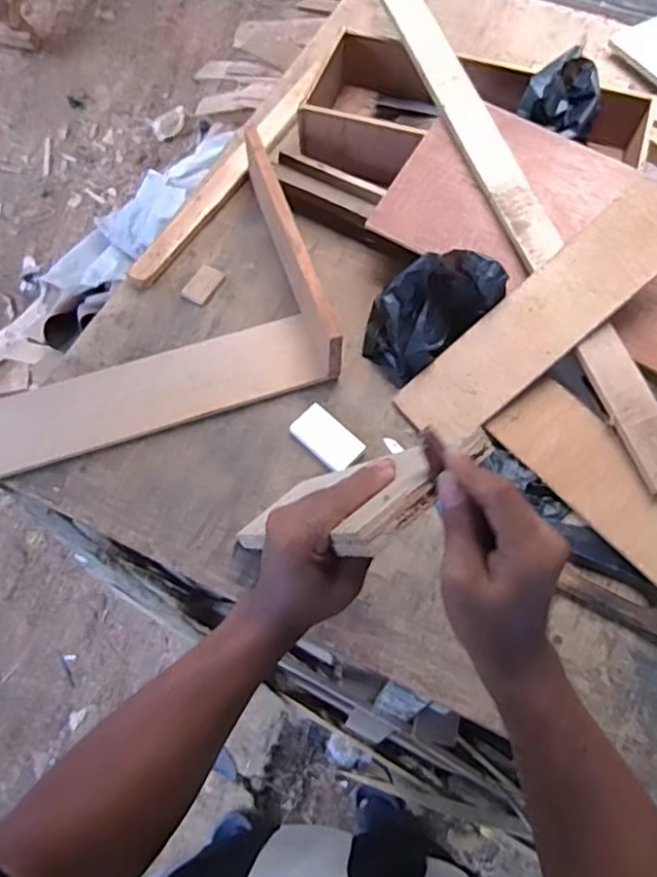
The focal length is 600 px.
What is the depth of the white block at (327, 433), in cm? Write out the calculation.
Edges: (300, 415), (353, 464)
Physical size ≈ 10.3 cm
Apparent size = sqrt((353 - 300)^2 + (464 - 415)^2) = 72 px
Distance from the camera = focal length * physical size / apparent size = 600 * 10.3 / 72 = 85.8 cm
